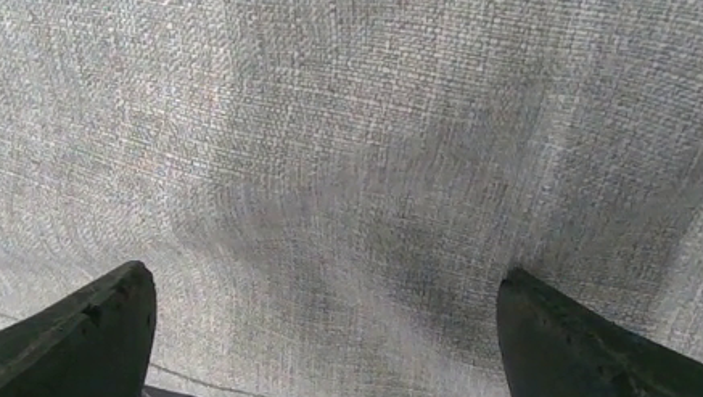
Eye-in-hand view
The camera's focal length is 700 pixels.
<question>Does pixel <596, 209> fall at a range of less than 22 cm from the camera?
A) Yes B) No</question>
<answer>A</answer>
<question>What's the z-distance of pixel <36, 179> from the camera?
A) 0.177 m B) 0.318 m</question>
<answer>A</answer>
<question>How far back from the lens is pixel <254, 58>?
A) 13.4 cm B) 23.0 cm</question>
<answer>A</answer>
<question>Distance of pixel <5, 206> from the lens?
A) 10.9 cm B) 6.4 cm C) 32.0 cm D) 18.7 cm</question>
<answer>D</answer>
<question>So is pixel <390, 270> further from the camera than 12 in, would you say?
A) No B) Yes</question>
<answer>A</answer>
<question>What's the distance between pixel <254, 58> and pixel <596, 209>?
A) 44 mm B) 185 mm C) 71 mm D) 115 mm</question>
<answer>C</answer>
